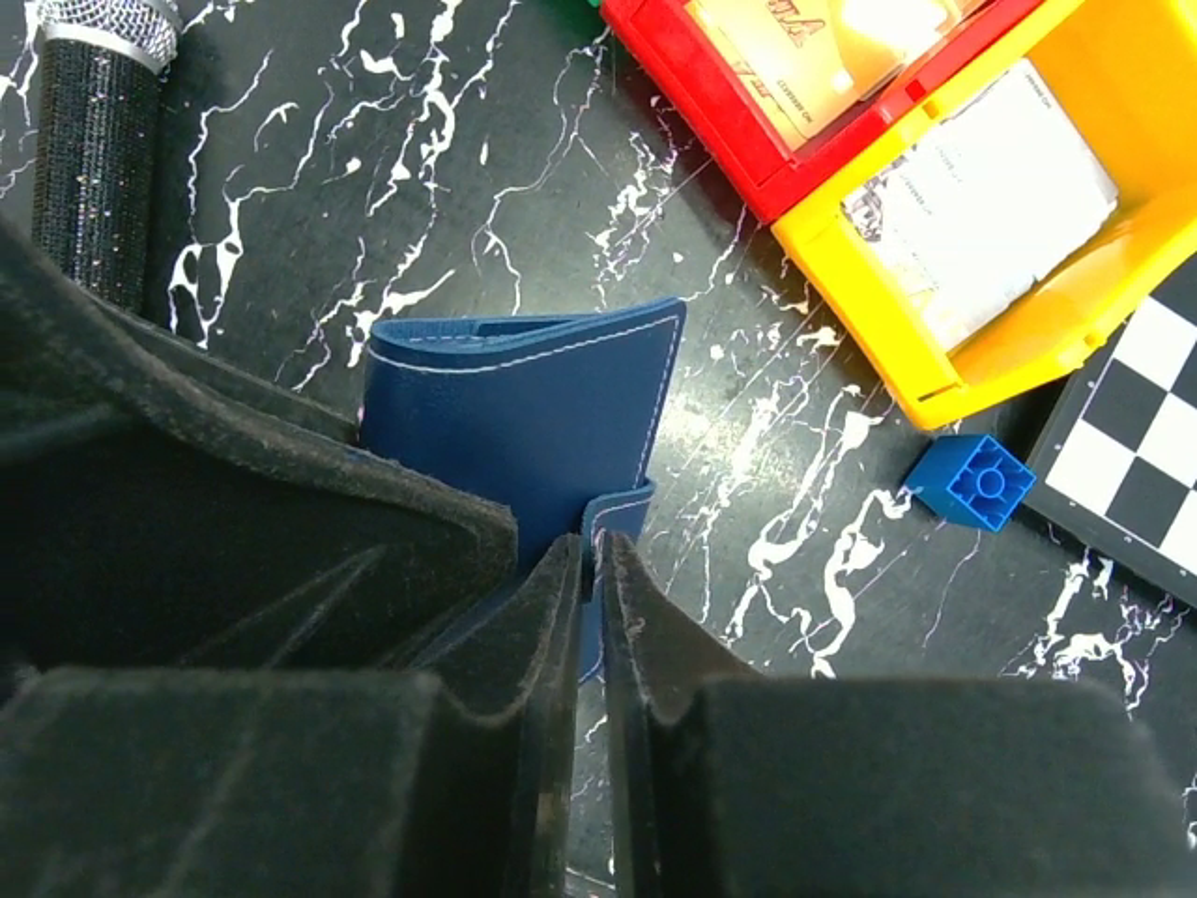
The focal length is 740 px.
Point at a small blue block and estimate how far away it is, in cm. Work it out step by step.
Position in the image: (969, 481)
Opposite edges: (929, 450), (1012, 510)
Apparent size = √((1012 - 929)² + (510 - 450)²) = 102 px
Physical size ≈ 4.5 cm
Distance = focal length · physical size / apparent size = 740 · 4.5 / 102 = 32.6 cm
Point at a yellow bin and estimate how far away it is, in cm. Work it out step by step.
Position in the image: (1115, 60)
Opposite edges: (950, 82), (1134, 309)
Apparent size = √((1134 - 950)² + (309 - 82)²) = 292 px
Physical size ≈ 11.9 cm
Distance = focal length · physical size / apparent size = 740 · 11.9 / 292 = 30.2 cm
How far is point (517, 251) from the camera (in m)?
0.342
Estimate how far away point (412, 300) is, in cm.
33.7
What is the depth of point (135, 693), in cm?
3.4
